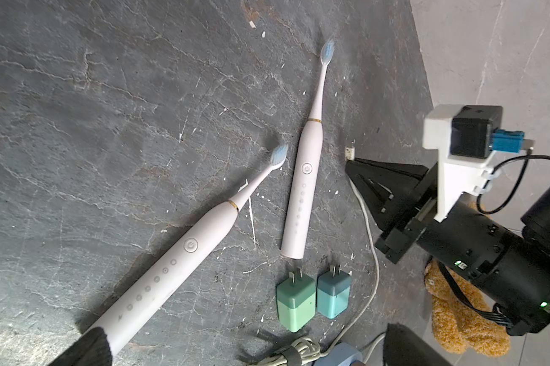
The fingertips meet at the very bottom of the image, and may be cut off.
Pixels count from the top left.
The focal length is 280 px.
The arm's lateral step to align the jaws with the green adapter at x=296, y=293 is 5 centimetres right.
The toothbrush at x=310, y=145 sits 22 centimetres from the gripper's fingertips.
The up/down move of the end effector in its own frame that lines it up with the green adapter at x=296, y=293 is 14 centimetres down.
